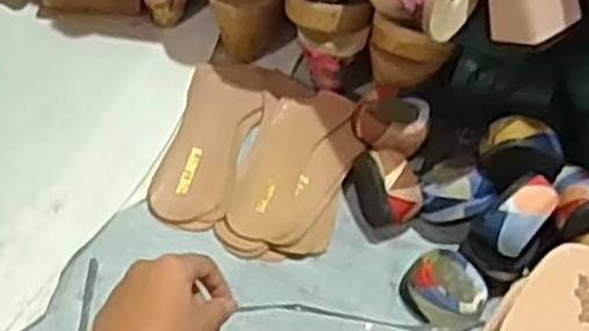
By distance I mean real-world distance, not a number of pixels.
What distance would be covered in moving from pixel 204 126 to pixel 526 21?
0.280 m

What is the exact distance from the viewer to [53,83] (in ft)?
2.370

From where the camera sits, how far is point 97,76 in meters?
0.733

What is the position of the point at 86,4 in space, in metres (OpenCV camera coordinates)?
(-0.193, -0.150, 0.750)

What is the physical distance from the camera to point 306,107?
0.738m

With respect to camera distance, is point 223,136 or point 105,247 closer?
point 105,247

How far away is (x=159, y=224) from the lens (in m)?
0.665

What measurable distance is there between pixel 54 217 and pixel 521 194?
1.173 feet

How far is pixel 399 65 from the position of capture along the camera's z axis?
67.7 centimetres

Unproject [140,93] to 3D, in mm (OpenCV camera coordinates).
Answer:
(-138, -64, 728)

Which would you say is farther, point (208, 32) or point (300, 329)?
point (208, 32)

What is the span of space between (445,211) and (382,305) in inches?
3.53

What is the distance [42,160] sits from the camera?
0.675 metres

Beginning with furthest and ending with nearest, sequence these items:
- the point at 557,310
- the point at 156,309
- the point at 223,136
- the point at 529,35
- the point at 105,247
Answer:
the point at 223,136 > the point at 105,247 > the point at 529,35 > the point at 156,309 > the point at 557,310

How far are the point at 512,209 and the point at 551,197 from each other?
3.3 centimetres

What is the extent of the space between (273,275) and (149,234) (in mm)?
103

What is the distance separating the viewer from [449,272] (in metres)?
0.656

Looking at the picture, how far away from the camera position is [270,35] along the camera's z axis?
0.748m

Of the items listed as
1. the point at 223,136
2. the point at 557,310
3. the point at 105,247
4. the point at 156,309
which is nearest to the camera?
the point at 557,310

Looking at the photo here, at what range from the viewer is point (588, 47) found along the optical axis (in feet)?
2.167

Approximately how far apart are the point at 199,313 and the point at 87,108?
0.905 feet

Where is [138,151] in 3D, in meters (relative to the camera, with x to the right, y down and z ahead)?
(-0.133, -0.012, 0.695)
